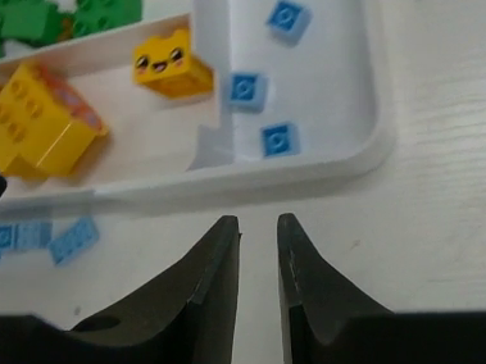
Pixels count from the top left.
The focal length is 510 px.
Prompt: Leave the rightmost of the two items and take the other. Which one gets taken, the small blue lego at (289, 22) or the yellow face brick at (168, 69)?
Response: The yellow face brick

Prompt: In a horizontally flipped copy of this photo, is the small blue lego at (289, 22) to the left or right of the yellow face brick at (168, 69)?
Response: Left

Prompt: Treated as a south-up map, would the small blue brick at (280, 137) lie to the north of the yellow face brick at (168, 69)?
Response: Yes

